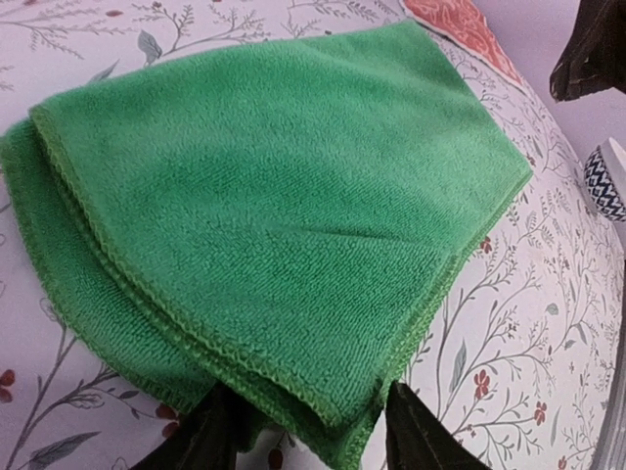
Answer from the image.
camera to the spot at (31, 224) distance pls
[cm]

~8.3 cm.

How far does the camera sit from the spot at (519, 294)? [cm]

~19.2 cm.

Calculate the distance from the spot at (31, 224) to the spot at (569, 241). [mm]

~405 mm.

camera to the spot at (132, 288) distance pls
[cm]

~8.7 cm.

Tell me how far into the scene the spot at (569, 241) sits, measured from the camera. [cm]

~27.2 cm.

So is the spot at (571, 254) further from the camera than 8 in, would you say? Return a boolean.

True

